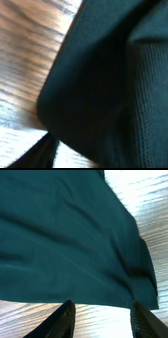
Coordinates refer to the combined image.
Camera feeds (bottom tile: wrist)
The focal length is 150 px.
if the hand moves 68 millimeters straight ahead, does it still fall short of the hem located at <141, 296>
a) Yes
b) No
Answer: a
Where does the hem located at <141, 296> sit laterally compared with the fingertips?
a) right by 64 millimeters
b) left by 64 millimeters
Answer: a
